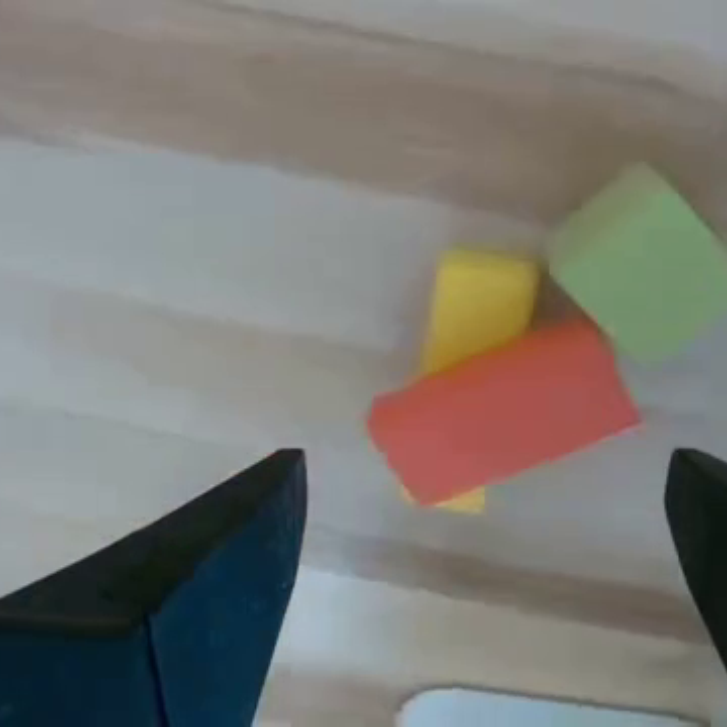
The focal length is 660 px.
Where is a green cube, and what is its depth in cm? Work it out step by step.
Location: (647, 265)
Endpoints: (586, 204), (701, 329)
Apparent size = √((701 - 586)² + (329 - 204)²) = 170 px
True size ≈ 4.0 cm
Depth = focal length · true size / apparent size = 660 · 4.0 / 170 = 15.5 cm
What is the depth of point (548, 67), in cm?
14.9
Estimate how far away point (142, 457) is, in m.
0.21
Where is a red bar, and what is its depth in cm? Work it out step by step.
Location: (505, 412)
Endpoints: (387, 461), (615, 366)
Apparent size = √((615 - 387)² + (461 - 366)²) = 247 px
True size ≈ 6.1 cm
Depth = focal length · true size / apparent size = 660 · 6.1 / 247 = 16.3 cm
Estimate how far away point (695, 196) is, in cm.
16.0
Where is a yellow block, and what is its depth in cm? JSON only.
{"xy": [479, 309], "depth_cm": 16.5}
